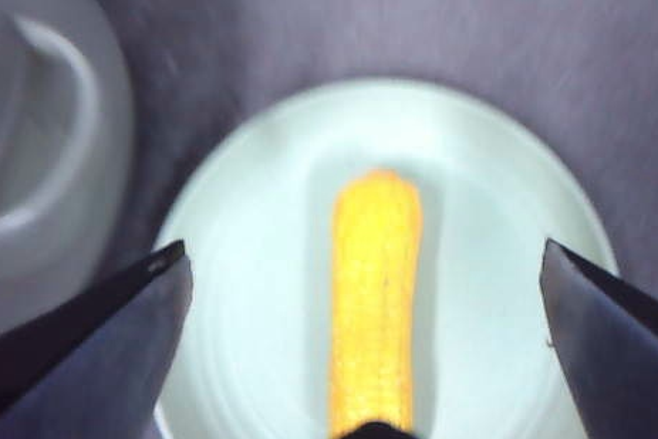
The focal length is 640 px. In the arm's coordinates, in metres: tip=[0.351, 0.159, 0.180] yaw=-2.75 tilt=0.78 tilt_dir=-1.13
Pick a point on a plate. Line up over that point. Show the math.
Plate: at (243, 401)
Spot straight below the gripper: (376, 327)
Offset right in the image: about -0.058 m
Offset up in the image: about -0.026 m
Image right, in the arm's axes = (cos(yaw), sin(yaw)) = (cos(-2.75), sin(-2.75)) = (-0.924, -0.382)
Image up, in the arm's axes = (-sin(yaw), cos(yaw)) = (0.382, -0.924)
Move = offset right * image right + offset up * image up = -0.058 * (-0.924, -0.382) + (-0.026) * (0.382, -0.924) = (0.044, 0.046) m
Goal = tip + move = (0.351, 0.159) + (0.044, 0.046) = (0.395, 0.205) m
Distance to move = sqrt(0.044^2 + 0.046^2) = 0.064 m
Lined up to begin with (within 0.02 m)? 0.064 >= 0.02, so no
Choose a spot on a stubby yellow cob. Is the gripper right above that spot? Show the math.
Stubby yellow cob: at (378, 206)
Spot straight below the gripper: (376, 327)
Offset right in the image: about 0.001 m
Offset up in the image: about 0.048 m
Image right, in the arm's axes = (cos(yaw), sin(yaw)) = (cos(-2.75), sin(-2.75)) = (-0.924, -0.382)
Image up, in the arm's axes = (-sin(yaw), cos(yaw)) = (0.382, -0.924)
Move = offset right * image right + offset up * image up = 0.001 * (-0.924, -0.382) + 0.048 * (0.382, -0.924) = (0.017, -0.045) m
Goal = tip + move = (0.351, 0.159) + (0.017, -0.045) = (0.368, 0.114) m
Distance to move = sqrt(0.017^2 + (-0.045)^2) = 0.048 m
Lined up (within 0.02 m)? 0.048 >= 0.02, so no
